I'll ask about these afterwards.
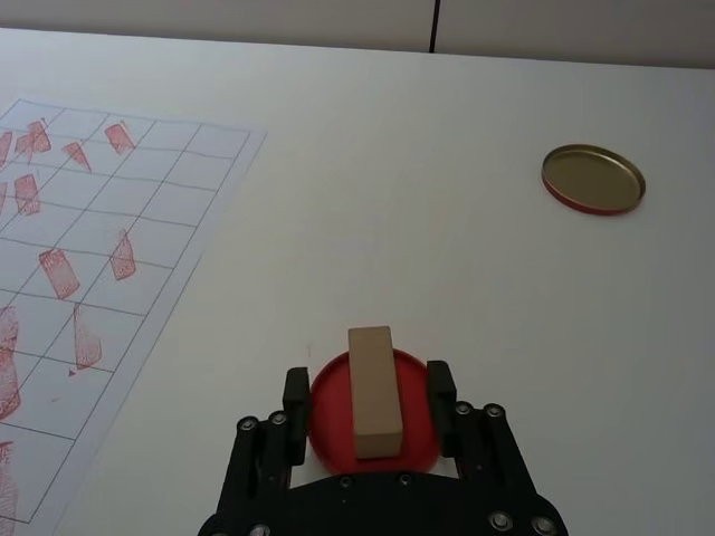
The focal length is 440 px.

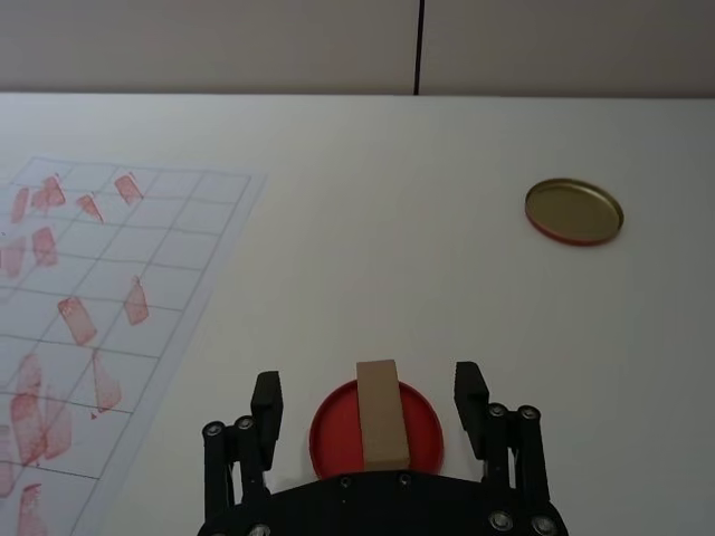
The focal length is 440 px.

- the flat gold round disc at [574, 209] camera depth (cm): 31.8
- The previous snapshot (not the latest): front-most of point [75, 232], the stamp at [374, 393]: stamp at [374, 393]
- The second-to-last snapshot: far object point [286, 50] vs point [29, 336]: point [286, 50]
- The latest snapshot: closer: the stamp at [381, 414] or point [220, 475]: point [220, 475]
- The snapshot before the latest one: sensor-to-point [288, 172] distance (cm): 30.3
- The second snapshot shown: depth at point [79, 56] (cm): 41.9
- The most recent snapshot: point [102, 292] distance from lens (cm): 28.1
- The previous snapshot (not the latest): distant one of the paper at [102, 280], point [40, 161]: point [40, 161]
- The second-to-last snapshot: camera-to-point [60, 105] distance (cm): 34.3
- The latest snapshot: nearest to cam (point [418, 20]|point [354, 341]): point [354, 341]
